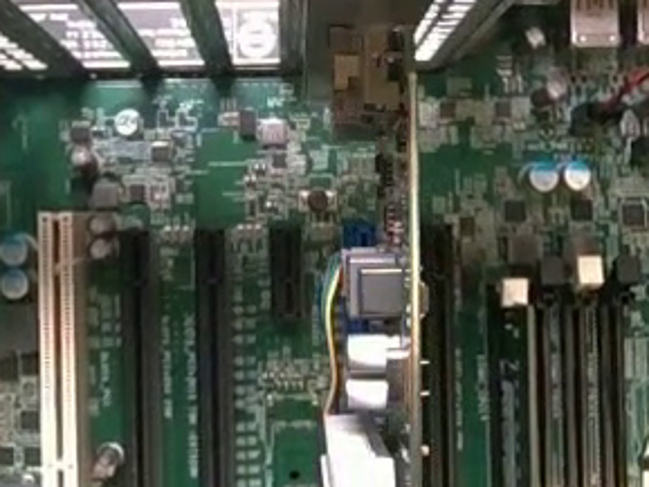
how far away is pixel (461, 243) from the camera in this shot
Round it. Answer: The camera is 10 inches from pixel (461, 243).
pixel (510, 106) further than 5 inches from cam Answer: yep
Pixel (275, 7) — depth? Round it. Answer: It's 7 inches away.
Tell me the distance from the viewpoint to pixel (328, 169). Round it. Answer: The camera is 10 inches from pixel (328, 169).
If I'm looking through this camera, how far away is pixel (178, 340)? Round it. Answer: 10 inches.
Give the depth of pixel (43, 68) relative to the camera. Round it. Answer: I'd say 9 inches.
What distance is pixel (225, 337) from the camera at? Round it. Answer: 10 inches or so.
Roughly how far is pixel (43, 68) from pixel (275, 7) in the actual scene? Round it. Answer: ~3 inches
